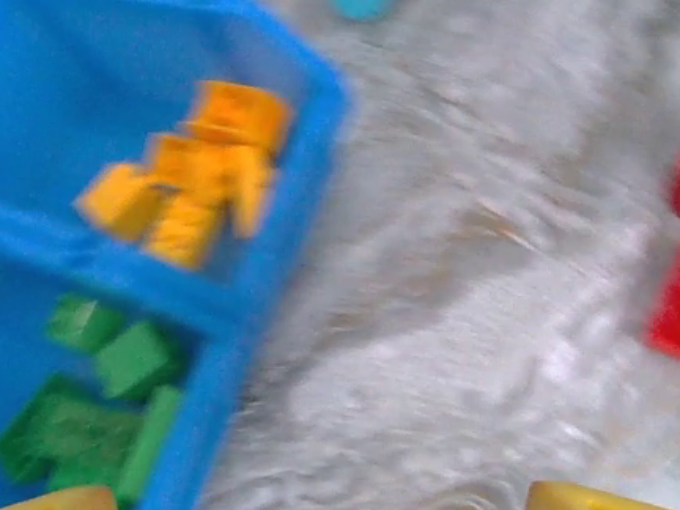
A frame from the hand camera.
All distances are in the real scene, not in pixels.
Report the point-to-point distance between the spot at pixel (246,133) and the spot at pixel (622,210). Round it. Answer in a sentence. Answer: The distance from the spot at pixel (246,133) to the spot at pixel (622,210) is 22 cm.
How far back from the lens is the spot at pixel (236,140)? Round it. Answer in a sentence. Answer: Along the camera's viewing axis, the spot at pixel (236,140) is 38 cm out.
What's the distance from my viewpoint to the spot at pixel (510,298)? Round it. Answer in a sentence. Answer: The depth of the spot at pixel (510,298) is 35 cm.
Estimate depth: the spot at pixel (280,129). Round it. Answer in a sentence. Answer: From where the picture was taken, the spot at pixel (280,129) is about 39 cm away.
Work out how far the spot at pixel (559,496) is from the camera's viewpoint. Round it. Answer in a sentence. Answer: The camera sees the spot at pixel (559,496) at a depth of 8 cm.
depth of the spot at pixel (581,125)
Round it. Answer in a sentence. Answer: The distance from the camera to the spot at pixel (581,125) is 37 cm.
